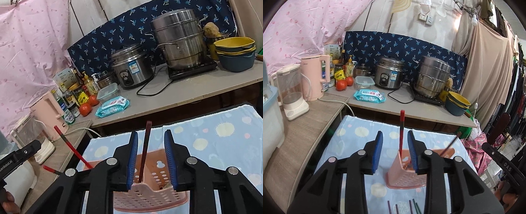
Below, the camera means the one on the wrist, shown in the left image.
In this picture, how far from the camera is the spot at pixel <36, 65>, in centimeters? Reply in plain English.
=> The depth is 84.2 cm.
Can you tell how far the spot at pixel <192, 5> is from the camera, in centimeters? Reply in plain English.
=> 73.7 cm.
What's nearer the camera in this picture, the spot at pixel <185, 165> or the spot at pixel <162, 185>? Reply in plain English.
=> That would be the spot at pixel <185, 165>.
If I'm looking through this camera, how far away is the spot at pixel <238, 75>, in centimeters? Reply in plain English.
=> The camera is 49.3 cm from the spot at pixel <238, 75>.
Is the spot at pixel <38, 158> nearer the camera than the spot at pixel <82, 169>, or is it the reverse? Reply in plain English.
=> The spot at pixel <82, 169>, it seems.
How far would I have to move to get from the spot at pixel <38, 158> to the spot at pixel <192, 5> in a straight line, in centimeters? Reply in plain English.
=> It comes to 137.0 cm.
